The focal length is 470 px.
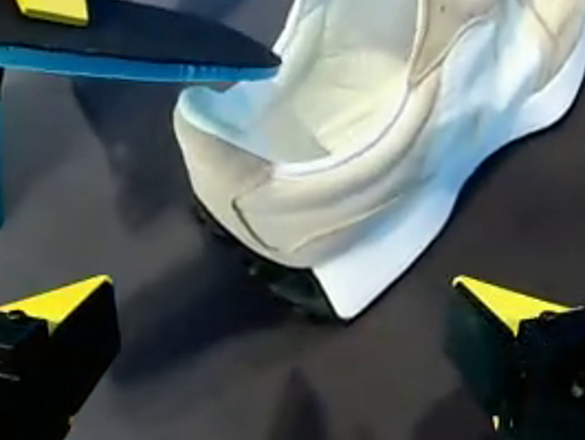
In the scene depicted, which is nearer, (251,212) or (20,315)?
(20,315)

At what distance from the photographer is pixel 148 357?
0.262 m

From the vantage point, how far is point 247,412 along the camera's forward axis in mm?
222

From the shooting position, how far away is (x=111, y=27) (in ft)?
0.414

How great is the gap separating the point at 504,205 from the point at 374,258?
73 mm

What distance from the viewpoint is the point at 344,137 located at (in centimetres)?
22.5

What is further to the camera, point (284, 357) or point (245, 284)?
point (245, 284)

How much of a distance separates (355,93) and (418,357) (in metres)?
0.136

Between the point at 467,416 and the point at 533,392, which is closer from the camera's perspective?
the point at 533,392

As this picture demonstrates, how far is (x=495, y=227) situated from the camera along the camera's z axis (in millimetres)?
216

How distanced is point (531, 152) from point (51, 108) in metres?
0.499

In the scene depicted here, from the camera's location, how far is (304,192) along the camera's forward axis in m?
0.169

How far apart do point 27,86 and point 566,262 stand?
65.7 cm

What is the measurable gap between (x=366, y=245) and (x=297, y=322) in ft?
0.195

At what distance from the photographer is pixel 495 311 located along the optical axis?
9.4 centimetres

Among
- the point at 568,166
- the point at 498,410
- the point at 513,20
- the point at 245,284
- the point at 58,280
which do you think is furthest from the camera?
the point at 58,280

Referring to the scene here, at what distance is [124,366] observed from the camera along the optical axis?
265 millimetres

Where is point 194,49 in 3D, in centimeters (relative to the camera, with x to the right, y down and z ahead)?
(-2.9, -5.0, 13.0)

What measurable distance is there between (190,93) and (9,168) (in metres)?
0.406

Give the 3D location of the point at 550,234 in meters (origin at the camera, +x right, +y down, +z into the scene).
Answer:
(0.123, 0.013, 0.201)

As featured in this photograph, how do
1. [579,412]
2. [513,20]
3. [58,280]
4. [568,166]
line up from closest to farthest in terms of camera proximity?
[579,412] → [513,20] → [568,166] → [58,280]

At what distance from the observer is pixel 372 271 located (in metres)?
0.214

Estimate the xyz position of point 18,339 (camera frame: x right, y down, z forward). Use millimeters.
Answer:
(-45, 23, 67)
